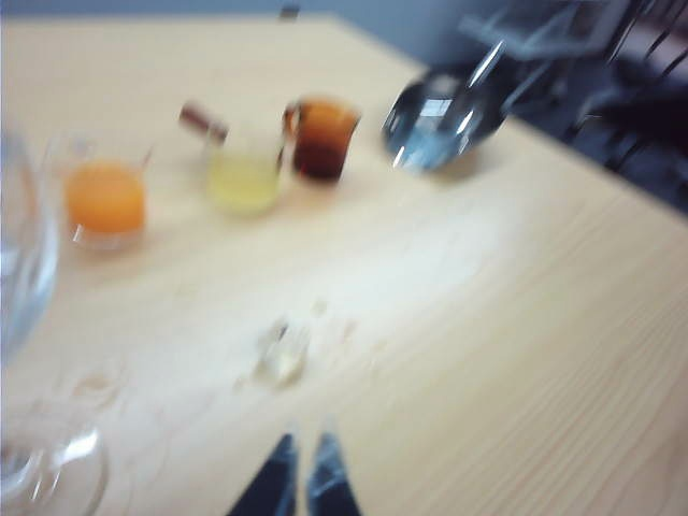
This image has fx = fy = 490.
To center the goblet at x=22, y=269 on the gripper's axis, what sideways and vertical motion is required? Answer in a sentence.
The end effector points straight at the goblet at x=22, y=269 after shifting 7.5 cm to the left and 1.7 cm up.

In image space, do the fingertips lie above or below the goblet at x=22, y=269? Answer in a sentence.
The fingertips appear below the goblet at x=22, y=269 in the 2D image.

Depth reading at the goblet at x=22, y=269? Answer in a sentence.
Looking through the camera, the goblet at x=22, y=269 is about 12.4 cm away.

